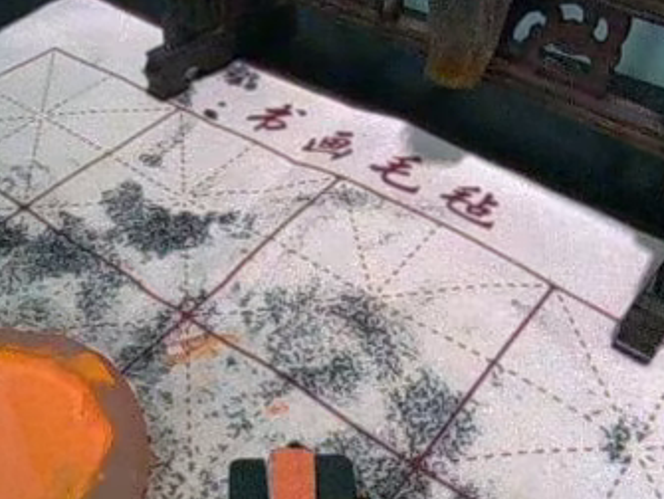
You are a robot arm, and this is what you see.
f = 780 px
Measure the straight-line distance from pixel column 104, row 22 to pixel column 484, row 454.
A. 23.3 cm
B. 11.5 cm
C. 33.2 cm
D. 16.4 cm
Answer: C
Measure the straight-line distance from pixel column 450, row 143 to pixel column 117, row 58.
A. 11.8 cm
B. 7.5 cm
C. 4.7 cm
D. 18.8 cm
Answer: D
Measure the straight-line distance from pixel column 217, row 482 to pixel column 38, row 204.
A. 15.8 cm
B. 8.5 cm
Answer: A
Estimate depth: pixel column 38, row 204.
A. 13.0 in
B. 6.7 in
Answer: A
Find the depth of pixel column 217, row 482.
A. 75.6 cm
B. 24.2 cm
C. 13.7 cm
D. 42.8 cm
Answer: B
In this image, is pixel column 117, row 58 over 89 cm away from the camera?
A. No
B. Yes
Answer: A
